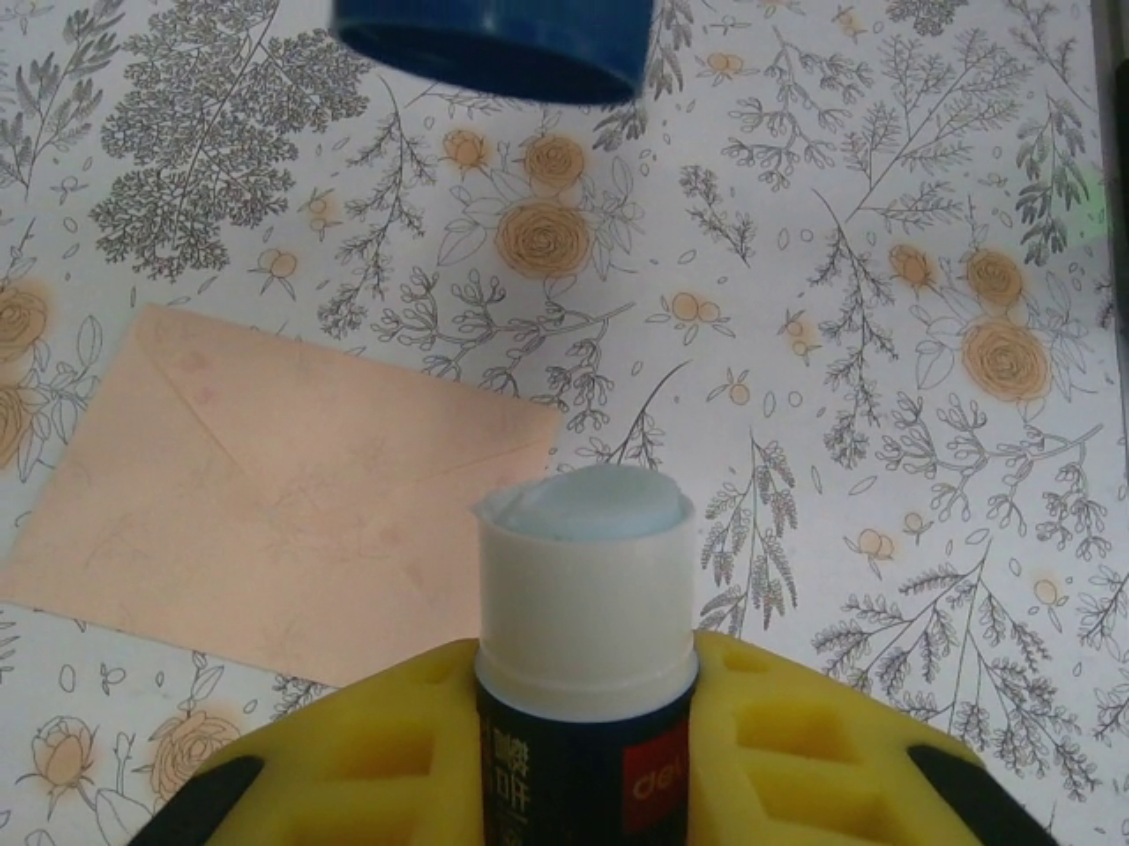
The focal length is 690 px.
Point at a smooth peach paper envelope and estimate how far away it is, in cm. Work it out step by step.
Location: (283, 503)
Edge pixels: (237, 659), (320, 347)
Apparent size = sqrt((320 - 237)**2 + (659 - 347)**2) = 323 px
Physical size ~ 11.1 cm
Distance = focal length * physical size / apparent size = 690 * 11.1 / 323 = 23.7 cm
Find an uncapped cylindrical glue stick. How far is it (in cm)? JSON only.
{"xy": [583, 608], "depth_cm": 6.4}
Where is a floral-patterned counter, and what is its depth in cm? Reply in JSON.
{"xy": [847, 441], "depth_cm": 26.8}
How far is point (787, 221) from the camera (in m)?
0.302
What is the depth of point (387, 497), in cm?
24.0
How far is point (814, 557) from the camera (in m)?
0.251
